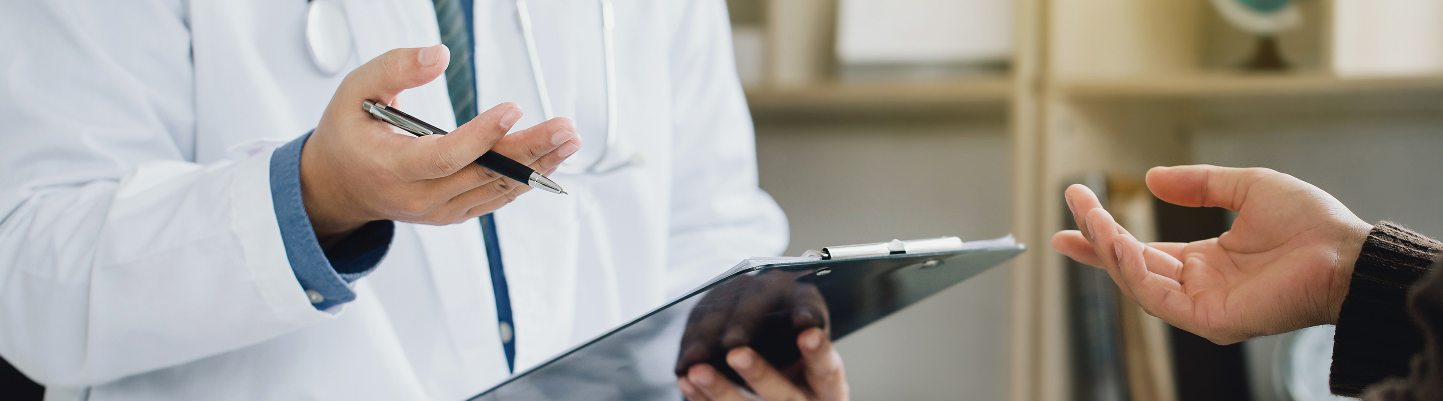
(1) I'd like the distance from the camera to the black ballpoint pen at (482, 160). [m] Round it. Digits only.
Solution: 0.49
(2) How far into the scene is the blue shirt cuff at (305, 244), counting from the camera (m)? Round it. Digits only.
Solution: 0.56
